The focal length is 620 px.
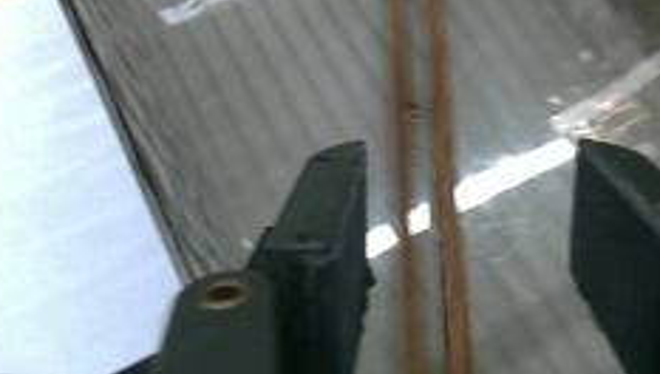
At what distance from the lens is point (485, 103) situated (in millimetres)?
217

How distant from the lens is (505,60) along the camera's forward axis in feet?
0.725

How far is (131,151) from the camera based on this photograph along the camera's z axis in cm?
14.4

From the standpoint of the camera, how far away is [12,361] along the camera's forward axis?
0.212 metres

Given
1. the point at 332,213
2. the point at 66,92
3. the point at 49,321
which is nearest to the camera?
the point at 332,213

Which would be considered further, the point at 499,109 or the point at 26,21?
the point at 26,21

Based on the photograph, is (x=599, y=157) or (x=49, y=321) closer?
(x=599, y=157)

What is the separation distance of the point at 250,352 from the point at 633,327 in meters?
0.052

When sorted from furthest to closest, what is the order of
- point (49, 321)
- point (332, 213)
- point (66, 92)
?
point (66, 92), point (49, 321), point (332, 213)

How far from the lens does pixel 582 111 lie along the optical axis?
0.211m

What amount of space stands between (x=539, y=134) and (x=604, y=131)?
2.4 centimetres

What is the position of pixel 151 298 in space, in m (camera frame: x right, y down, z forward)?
(-0.056, 0.036, 0.212)

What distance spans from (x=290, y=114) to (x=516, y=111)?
8.2 cm

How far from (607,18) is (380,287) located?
0.410ft

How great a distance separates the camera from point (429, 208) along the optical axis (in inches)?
8.21

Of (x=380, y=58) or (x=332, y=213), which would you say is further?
(x=380, y=58)

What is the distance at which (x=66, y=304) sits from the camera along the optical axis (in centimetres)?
21.5

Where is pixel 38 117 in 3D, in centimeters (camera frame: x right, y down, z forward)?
(-10.3, -2.6, 23.7)

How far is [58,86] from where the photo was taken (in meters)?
0.239

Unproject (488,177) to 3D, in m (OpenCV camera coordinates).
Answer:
(0.055, -0.003, 0.209)

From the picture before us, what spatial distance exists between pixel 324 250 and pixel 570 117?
0.165 meters

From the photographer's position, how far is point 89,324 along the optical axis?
0.698 ft

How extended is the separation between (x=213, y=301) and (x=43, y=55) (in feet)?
0.675
